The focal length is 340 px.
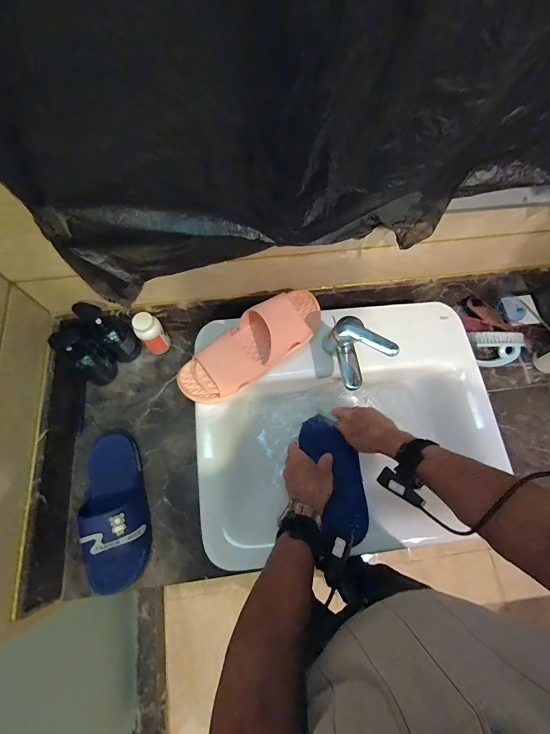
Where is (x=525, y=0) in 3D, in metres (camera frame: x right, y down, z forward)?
(0.198, -0.289, 0.266)

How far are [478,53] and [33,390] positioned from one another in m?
0.738

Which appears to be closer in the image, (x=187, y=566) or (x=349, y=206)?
(x=349, y=206)

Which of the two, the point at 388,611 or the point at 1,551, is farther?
the point at 1,551

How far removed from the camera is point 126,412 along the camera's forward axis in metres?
0.710

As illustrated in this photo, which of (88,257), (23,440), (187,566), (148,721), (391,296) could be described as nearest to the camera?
(88,257)

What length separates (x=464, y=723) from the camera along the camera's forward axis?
0.659 feet

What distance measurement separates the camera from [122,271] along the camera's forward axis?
0.499 m

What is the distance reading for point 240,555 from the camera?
1.808ft

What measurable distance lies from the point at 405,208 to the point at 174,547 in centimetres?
67.2

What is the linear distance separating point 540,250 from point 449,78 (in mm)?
608

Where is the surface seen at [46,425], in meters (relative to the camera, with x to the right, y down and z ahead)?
(-0.413, 0.106, 0.610)

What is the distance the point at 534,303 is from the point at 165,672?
1532 mm

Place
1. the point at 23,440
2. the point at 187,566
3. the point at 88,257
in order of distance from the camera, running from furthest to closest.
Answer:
the point at 187,566 > the point at 23,440 > the point at 88,257

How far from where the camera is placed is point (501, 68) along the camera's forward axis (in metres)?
0.302

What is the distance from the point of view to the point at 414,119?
334 mm

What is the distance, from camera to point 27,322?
23.47 inches

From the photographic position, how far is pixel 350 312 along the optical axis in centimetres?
70.3

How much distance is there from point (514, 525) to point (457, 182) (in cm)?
41.9

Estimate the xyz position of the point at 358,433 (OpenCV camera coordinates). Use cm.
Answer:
(13.8, 11.0, 55.7)

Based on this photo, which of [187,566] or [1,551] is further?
[187,566]

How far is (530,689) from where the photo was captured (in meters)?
0.212

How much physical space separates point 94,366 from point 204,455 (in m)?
0.298
